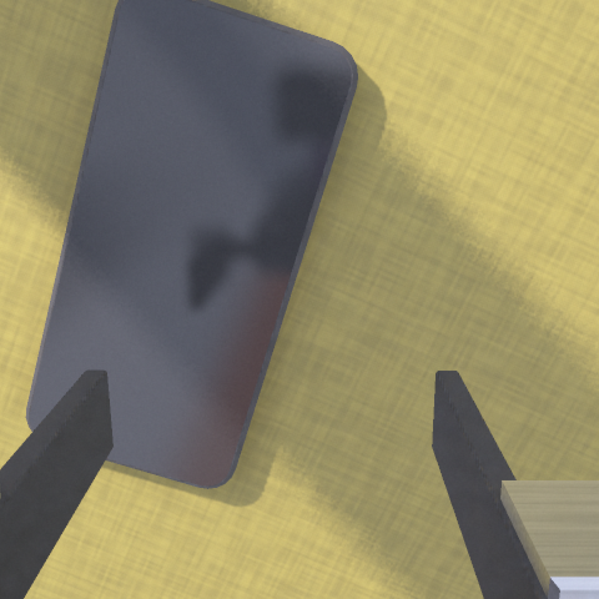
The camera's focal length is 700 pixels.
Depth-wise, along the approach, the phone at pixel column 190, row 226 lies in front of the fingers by 59 mm.
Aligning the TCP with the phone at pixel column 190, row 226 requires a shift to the left.
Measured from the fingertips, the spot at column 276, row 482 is 87 mm away.
